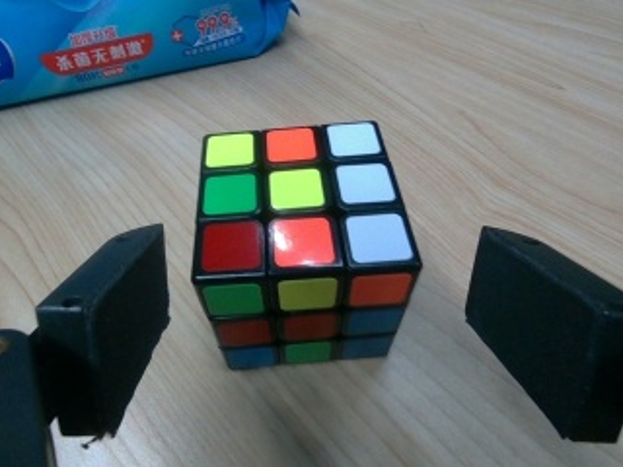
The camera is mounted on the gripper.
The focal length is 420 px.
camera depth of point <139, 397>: 13.5 cm
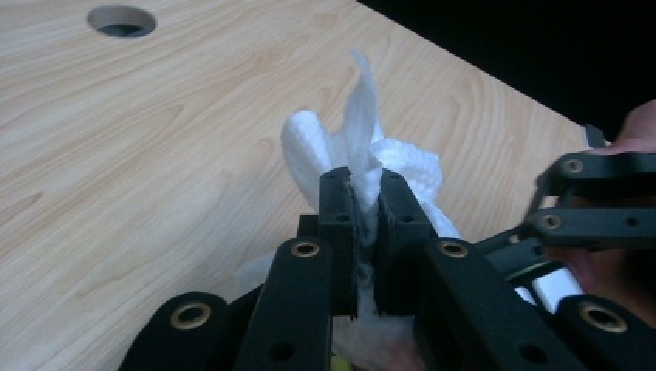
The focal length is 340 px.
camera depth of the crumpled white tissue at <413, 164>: 11.6 cm
